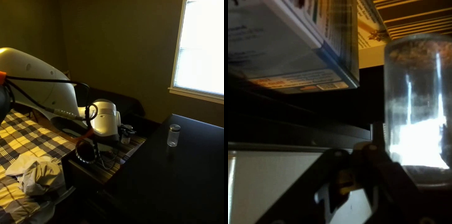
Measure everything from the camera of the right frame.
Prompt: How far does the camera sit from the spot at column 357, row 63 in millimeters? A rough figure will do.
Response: Around 201 millimetres

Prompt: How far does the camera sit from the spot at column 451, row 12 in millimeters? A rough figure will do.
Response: Around 292 millimetres

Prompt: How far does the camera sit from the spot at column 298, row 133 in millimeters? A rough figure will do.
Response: Around 204 millimetres

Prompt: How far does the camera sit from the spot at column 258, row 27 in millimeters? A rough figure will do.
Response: Around 118 millimetres

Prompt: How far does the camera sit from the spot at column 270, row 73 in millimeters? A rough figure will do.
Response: Around 173 millimetres

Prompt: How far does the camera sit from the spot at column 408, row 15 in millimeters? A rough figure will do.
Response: Around 304 millimetres

